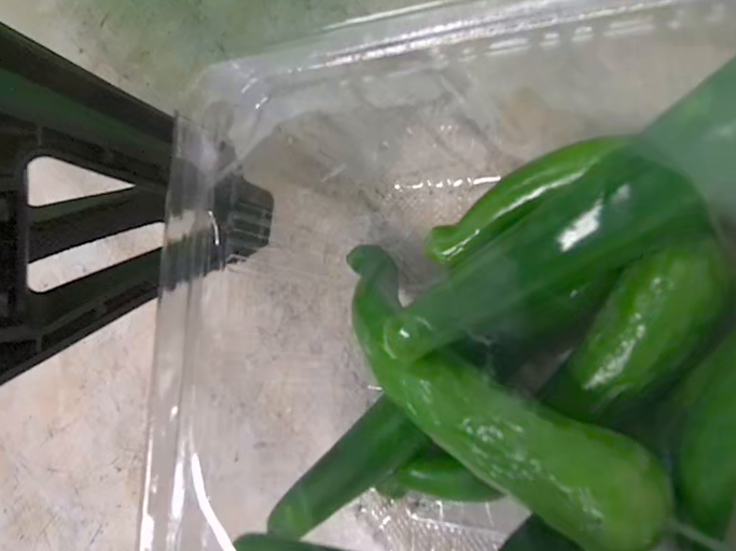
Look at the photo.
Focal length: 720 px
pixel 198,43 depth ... 25.7 centimeters
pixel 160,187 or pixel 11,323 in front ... pixel 11,323
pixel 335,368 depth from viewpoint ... 20.9 centimeters
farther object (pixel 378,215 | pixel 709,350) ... pixel 378,215
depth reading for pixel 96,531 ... 25.0 centimeters
